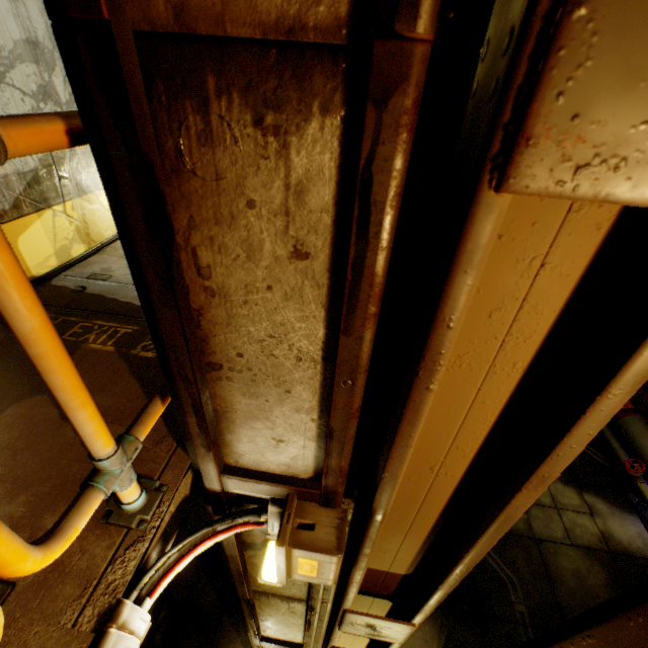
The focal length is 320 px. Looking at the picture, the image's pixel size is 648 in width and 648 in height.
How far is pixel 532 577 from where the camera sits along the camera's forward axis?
6305 mm

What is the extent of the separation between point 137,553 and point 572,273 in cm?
167

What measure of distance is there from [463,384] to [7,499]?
1837mm

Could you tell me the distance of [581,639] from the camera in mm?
2305

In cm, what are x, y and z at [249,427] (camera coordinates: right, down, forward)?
(-27, 38, 119)

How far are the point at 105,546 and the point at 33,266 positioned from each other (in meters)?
2.50

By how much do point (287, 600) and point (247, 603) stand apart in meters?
0.29

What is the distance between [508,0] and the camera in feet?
1.66

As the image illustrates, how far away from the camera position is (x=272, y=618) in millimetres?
2723

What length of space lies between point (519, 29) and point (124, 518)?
1.77 metres

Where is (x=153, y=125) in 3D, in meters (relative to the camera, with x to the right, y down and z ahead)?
(-0.34, -0.40, 0.64)

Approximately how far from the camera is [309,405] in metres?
1.07

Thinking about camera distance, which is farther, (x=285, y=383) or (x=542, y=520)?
(x=542, y=520)

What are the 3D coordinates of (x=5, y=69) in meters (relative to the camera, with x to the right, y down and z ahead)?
(-2.24, -1.79, 2.28)

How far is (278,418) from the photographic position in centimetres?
113

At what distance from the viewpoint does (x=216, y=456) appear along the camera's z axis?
49.2 inches

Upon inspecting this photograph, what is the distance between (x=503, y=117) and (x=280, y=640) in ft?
14.1

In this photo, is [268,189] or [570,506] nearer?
[268,189]

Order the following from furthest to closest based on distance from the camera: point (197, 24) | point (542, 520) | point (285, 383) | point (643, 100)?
point (542, 520)
point (285, 383)
point (197, 24)
point (643, 100)

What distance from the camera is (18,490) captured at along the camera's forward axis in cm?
135

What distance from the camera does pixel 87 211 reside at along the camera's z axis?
3.11 meters

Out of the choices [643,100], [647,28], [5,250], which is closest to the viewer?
[647,28]

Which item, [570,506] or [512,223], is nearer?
[512,223]
